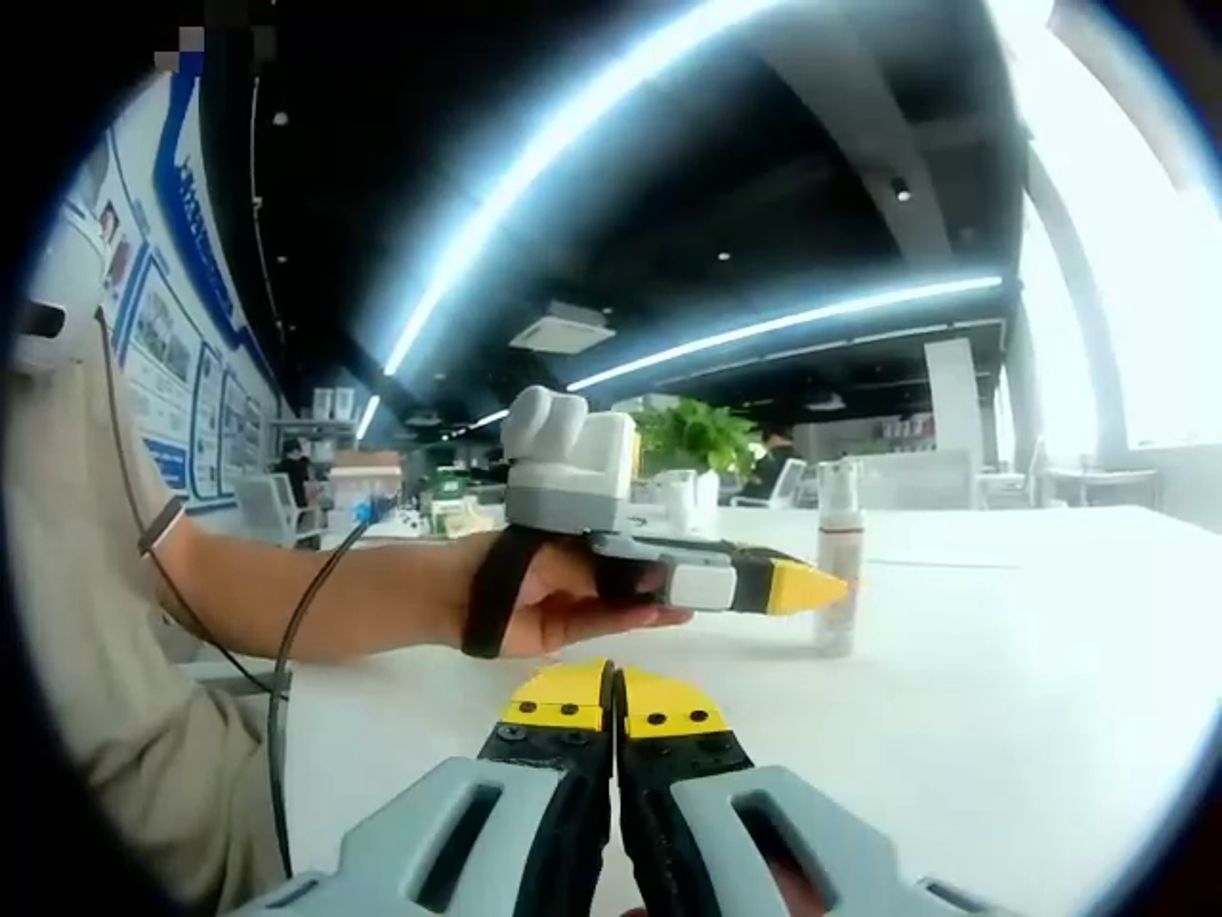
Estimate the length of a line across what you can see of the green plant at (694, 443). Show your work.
Actual span: about 17.0 cm
Endpoints: (694, 399), (695, 468)
Span in the image = sqrt((695 - 694)^2 + (468 - 399)^2) = 69 px
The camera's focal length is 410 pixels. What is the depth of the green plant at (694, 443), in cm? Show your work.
Distance from the camera = focal length * actual span / span in the image = 410 * 17.0 / 69 = 101.0 cm
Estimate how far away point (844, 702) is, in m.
0.156
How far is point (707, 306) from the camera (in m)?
3.574
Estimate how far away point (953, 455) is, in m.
0.892
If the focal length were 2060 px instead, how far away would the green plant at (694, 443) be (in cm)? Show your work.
Distance from the camera = focal length * actual span / span in the image = 2060 * 17.0 / 69 = 507.5 cm
